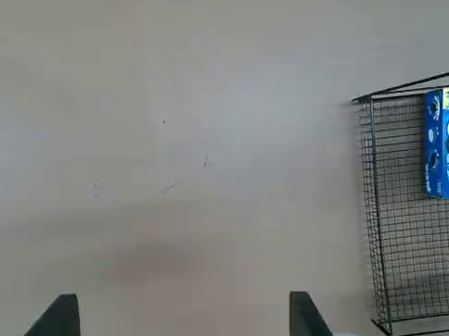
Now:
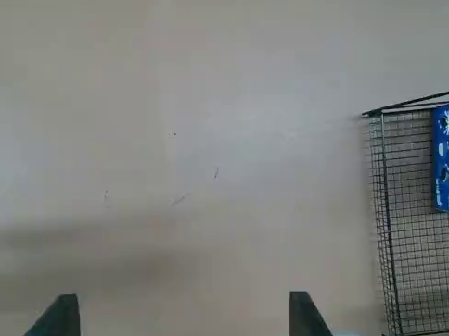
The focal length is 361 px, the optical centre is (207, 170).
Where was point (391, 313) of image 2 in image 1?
[380, 298]
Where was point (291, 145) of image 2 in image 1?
[281, 132]
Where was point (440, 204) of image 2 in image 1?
[429, 189]
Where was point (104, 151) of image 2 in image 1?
[93, 139]
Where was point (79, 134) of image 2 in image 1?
[67, 123]
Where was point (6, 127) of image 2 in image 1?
out of view
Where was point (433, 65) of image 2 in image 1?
[424, 50]
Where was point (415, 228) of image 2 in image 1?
[404, 214]
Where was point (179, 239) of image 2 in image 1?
[169, 227]
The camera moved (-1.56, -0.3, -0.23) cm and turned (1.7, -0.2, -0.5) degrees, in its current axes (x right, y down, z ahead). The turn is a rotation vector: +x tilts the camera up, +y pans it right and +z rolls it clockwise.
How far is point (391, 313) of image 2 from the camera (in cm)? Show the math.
Match in image 1: (380, 298)
Lens distortion: small
Without the rotation = (380, 298) rotated by (-1.7, 0.2, 0.5) degrees = (382, 312)
Parallax in x = 382 − 391 = -9 px, too small to triangulate
Depth ≈ 62.5 cm
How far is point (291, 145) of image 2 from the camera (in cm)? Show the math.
Match in image 1: (281, 132)
Lens distortion: small
Without the rotation = (281, 132) rotated by (-1.7, 0.2, 0.5) degrees = (282, 143)
Parallax in x = 282 − 291 = -9 px, too small to triangulate
Depth ≈ 61.9 cm
